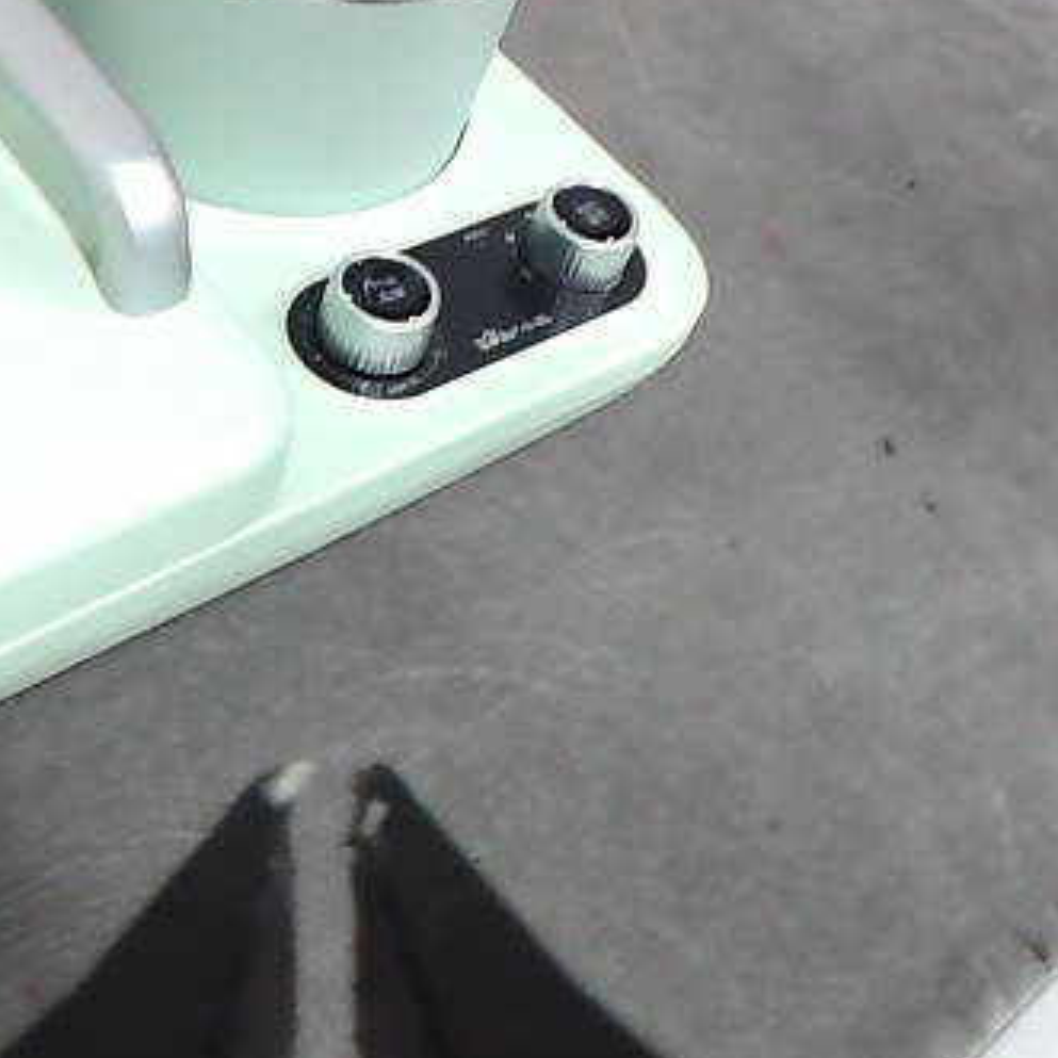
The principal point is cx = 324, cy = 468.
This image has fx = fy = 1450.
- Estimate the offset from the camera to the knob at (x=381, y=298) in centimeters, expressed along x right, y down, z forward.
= (1.7, -4.9, 41.6)
